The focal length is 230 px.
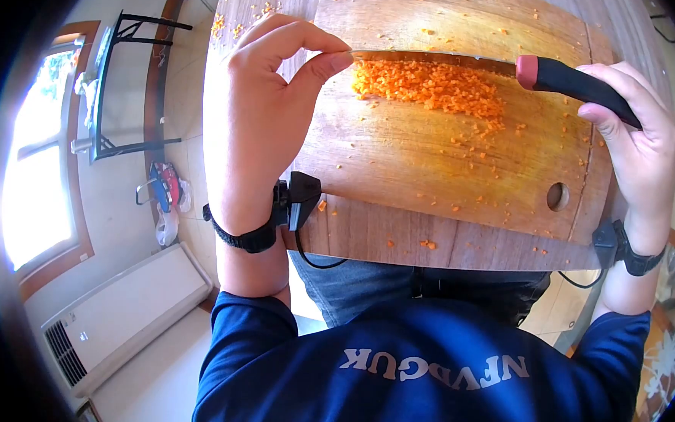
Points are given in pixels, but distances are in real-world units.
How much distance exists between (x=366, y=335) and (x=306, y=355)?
0.087 m

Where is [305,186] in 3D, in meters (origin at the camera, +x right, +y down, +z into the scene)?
(-0.030, -0.023, 0.215)

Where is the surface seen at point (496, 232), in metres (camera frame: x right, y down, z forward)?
(0.163, 0.023, 0.201)

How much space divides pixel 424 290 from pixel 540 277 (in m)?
0.218

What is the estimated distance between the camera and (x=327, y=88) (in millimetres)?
207

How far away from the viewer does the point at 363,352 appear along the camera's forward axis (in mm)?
233

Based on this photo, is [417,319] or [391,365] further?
[417,319]

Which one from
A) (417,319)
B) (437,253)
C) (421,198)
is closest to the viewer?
(421,198)

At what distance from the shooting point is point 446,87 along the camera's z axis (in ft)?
0.540

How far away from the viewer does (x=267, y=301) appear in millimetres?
296

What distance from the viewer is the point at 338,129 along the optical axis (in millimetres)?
215

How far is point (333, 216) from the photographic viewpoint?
264 millimetres

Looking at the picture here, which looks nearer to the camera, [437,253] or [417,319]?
[437,253]

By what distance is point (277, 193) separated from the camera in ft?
0.713

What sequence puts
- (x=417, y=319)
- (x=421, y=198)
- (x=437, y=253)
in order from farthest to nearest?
1. (x=417, y=319)
2. (x=437, y=253)
3. (x=421, y=198)

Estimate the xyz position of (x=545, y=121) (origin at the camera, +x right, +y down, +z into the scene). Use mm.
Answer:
(184, -83, 136)

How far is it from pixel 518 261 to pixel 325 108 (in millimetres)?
264

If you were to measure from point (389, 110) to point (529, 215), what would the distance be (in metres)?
0.167

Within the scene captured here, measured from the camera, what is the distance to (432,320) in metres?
0.288

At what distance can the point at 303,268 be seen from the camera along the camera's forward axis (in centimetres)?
47.1

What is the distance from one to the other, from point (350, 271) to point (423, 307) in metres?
0.159

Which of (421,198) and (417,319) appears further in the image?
(417,319)

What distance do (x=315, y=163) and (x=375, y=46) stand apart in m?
0.132
